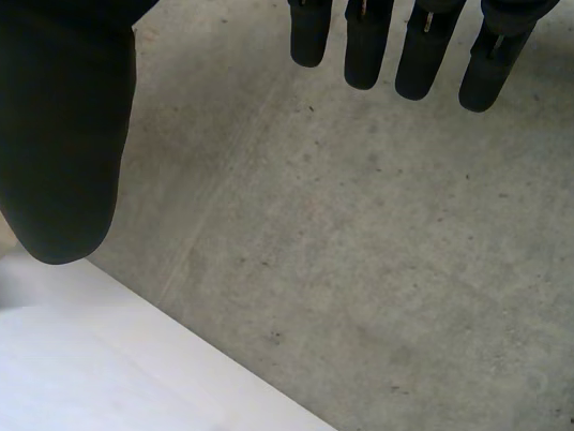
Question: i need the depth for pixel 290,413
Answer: Looks like 64.2cm.

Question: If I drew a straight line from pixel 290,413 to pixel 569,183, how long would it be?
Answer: Straight line: 53.5cm.

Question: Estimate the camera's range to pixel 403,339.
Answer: Roughly 65.0cm from the viewpoint.

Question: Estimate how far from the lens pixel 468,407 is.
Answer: Depth: 62.7cm.

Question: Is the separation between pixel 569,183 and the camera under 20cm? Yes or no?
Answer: no

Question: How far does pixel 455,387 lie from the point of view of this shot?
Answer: Somewhere near 63.2cm.

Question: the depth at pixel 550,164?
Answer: It's 60.7cm away.

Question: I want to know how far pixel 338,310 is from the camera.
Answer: 67.3cm.

